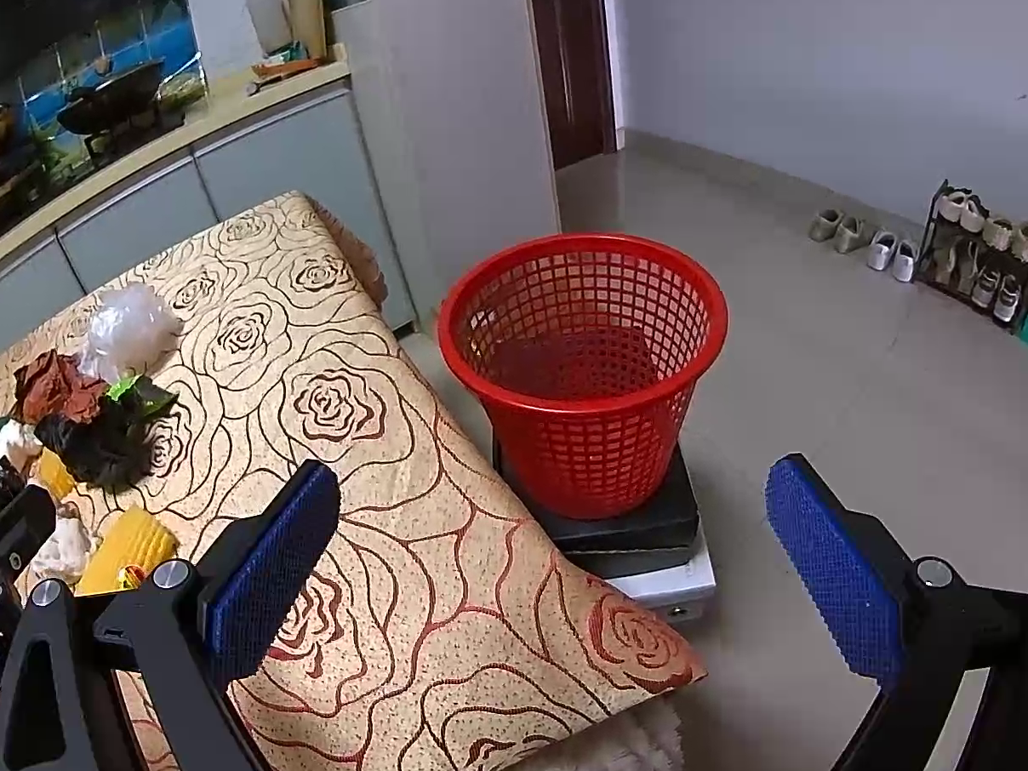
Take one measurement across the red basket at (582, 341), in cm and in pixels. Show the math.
Real span ≈ 19.1 cm
Opposite edges: (443, 303), (685, 412)
Apparent span = √((685 - 443)² + (412 - 303)²) = 265 px
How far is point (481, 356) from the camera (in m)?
0.420
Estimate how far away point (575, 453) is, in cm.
34.2
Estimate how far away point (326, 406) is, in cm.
31.1
